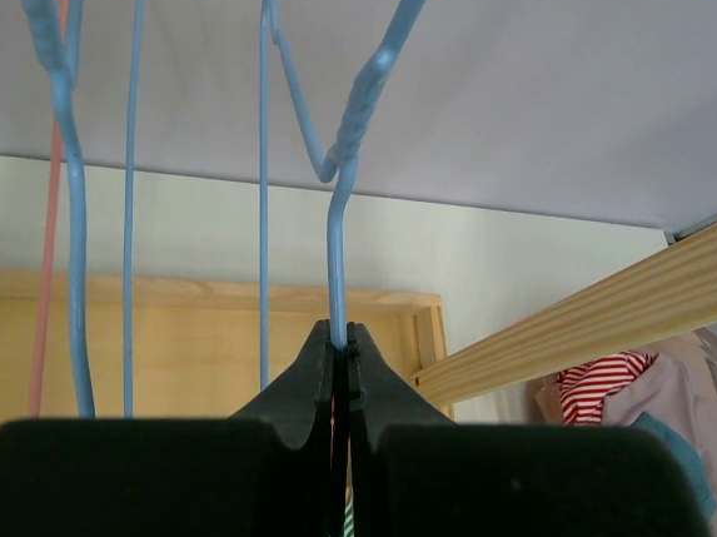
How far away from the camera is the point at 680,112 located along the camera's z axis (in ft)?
1.925

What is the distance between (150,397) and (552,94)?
0.554m

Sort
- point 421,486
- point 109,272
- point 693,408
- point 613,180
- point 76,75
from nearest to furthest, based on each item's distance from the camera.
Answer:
1. point 421,486
2. point 76,75
3. point 109,272
4. point 693,408
5. point 613,180

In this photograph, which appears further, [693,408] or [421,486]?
[693,408]

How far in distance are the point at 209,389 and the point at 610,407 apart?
479 millimetres

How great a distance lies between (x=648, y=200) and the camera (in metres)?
0.797

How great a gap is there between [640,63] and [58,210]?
2.206 feet

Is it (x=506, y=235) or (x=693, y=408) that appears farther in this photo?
(x=506, y=235)

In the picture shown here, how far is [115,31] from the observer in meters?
0.431

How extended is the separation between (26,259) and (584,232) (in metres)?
0.817

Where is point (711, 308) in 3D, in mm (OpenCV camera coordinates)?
(187, 21, 259)

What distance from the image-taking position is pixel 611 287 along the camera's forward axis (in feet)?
1.061

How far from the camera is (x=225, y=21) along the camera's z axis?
42.9cm

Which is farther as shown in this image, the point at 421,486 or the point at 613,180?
the point at 613,180

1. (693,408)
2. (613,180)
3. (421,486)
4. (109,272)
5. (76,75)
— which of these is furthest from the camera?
(613,180)

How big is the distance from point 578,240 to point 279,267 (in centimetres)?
50.8

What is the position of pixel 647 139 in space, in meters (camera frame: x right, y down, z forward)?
(0.377, -0.168, 0.634)

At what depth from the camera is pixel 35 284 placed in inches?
19.75

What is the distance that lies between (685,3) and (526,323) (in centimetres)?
32.9

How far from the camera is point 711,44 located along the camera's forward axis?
49.0 cm

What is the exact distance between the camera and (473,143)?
618 mm

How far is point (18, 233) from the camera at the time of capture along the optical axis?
21.71 inches

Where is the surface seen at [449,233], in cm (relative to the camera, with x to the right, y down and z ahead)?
(13.8, -5.3, 74.2)
